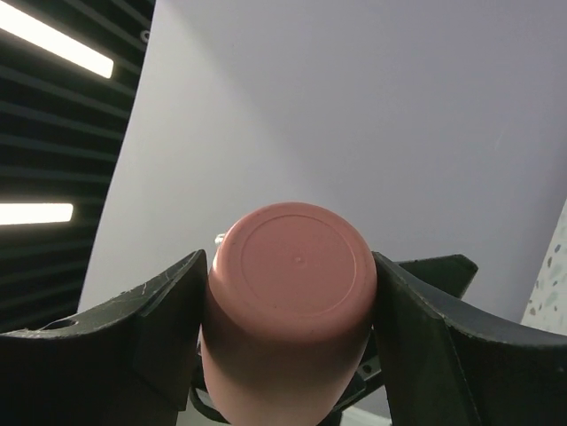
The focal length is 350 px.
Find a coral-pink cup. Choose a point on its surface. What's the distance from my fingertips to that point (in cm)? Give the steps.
Where the fingertips would meet: pixel (287, 260), depth: about 14.9 cm
Coral-pink cup: pixel (292, 286), depth: about 11.6 cm
Forward = object depth - fingertip depth = 11.6 - 14.9 = -3.3 cm
Right of the fingertips: about 0.2 cm
Down from the fingertips: about 0.5 cm
Straight-line distance = sqrt(forward^2 + right^2 + down^2) = sqrt((-3.3)^2 + 0.2^2 + 0.5^2) = 3.3 cm
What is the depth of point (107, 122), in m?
2.195
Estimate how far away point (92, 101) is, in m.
2.055
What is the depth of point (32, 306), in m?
2.149
